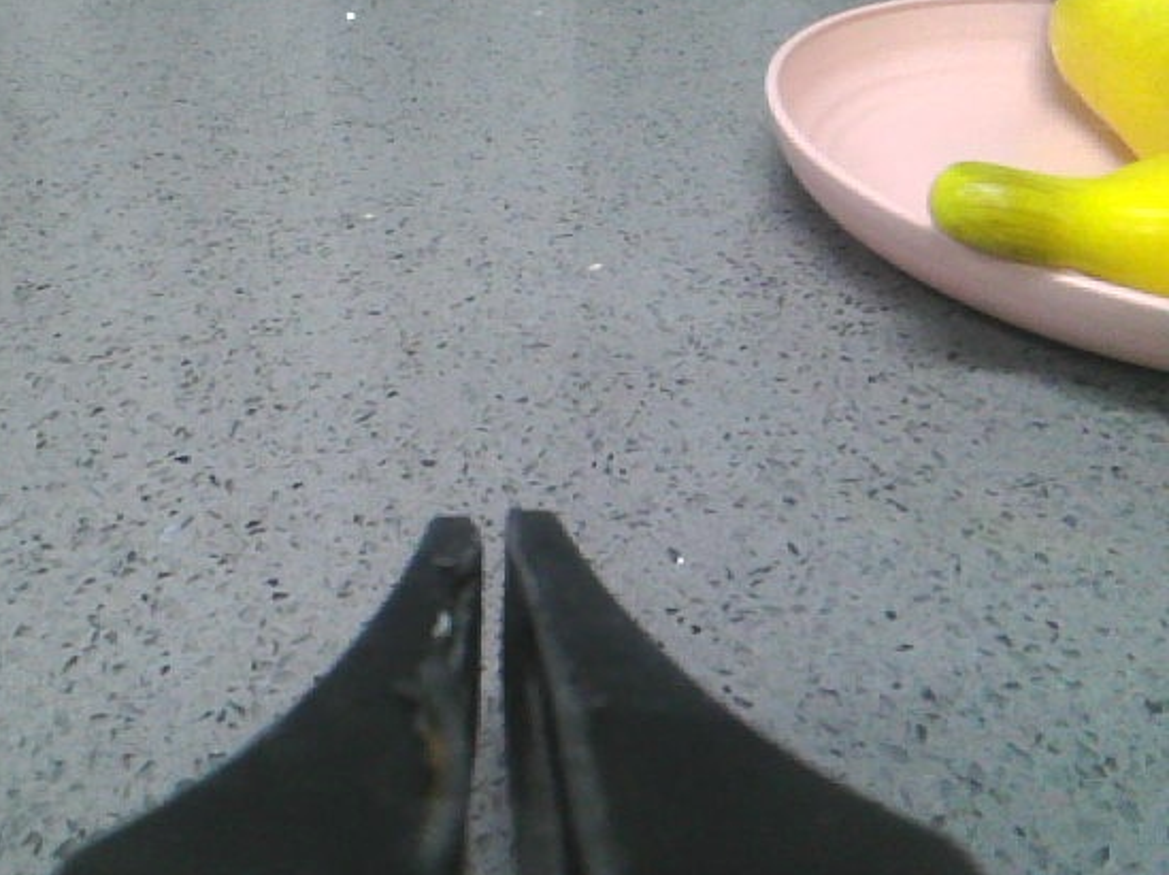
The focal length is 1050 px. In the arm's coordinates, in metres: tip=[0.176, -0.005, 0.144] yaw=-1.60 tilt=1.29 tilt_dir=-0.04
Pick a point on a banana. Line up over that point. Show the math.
Banana: pixel (1110, 15)
Spot straight below the gripper: (467, 828)
Offset right in the image ≈ 0.174 m
Offset up in the image ≈ 0.215 m
Image right, in the arm's axes = (cos(yaw), sin(yaw)) = (cos(-1.60), sin(-1.60)) = (-0.029, -1.000)
Image up, in the arm's axes = (-sin(yaw), cos(yaw)) = (1.000, -0.029)
Move = offset right · image right + offset up · image up = 0.174 · (-0.029, -1.000) + 0.215 · (1.000, -0.029) = (0.210, -0.180) m
Target = tip + move = (0.176, -0.005) + (0.210, -0.180) = (0.386, -0.185) m
Distance to move = √(0.210² + (-0.180)²) = 0.277 m
Lined up before the move (within 0.02 m)? 0.277 ≥ 0.02, so no
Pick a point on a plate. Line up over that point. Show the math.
Plate: pixel (893, 90)
Spot straight below the gripper: (467, 828)
Offset right in the image ≈ 0.128 m
Offset up in the image ≈ 0.234 m
Image right, in the arm's axes = (cos(yaw), sin(yaw)) = (cos(-1.60), sin(-1.60)) = (-0.029, -1.000)
Image up, in the arm's axes = (-sin(yaw), cos(yaw)) = (1.000, -0.029)
Move = offset right · image right + offset up · image up = 0.128 · (-0.029, -1.000) + 0.234 · (1.000, -0.029) = (0.230, -0.135) m
Target = tip + move = (0.176, -0.005) + (0.230, -0.135) = (0.406, -0.140) m
Distance to move = √(0.230² + (-0.135)²) = 0.267 m
Lined up before the move (within 0.02 m)? 0.267 ≥ 0.02, so no
